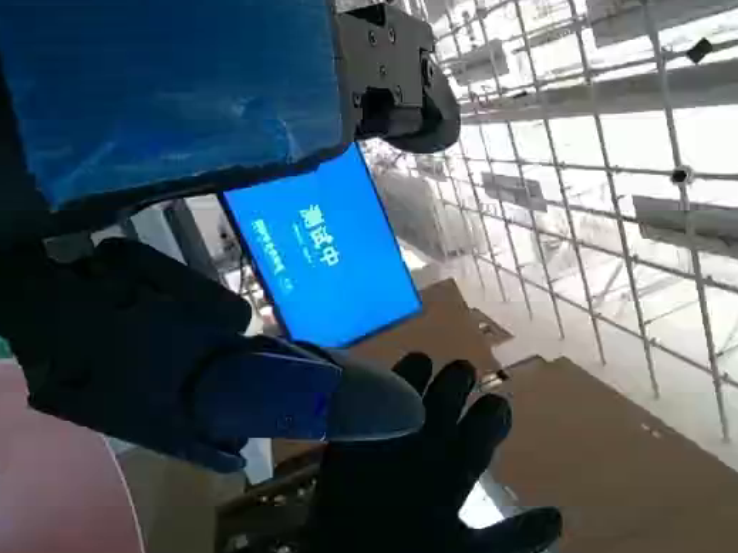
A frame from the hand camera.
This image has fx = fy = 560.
> Could you estimate how far the point at column 366, row 266 is from the camera? Round it.
1.4m.
> I need to know: is the point at column 723, row 114 over 2m from the camera? Return a boolean.
True
> From the camera's point of view, is the point at column 715, row 431 or the point at column 731, row 61 farther away?
The point at column 715, row 431.
> Tell me the distance between the camera and the point at column 659, row 54. Round it.
2.9m.
> Taking depth into account, what's the distance between the point at column 723, row 114 and the point at column 714, row 279? Round it.
1.0m.
